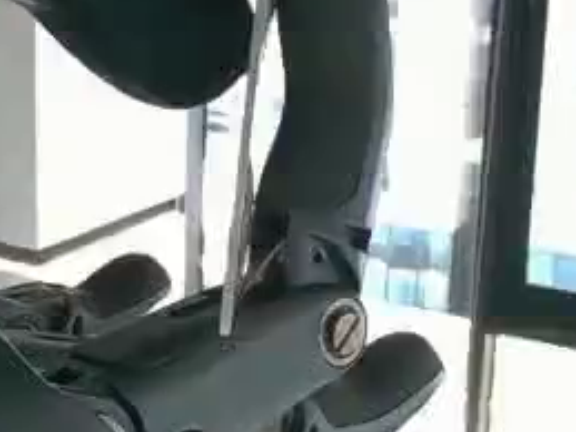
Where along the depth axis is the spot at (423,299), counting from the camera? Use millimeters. 3659 millimeters
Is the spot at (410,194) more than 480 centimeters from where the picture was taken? No
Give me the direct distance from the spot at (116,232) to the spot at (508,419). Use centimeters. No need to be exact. 157 centimeters
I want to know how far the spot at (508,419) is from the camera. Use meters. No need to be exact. 3.60 meters
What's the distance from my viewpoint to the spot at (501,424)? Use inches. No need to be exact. 142 inches
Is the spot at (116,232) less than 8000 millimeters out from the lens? Yes
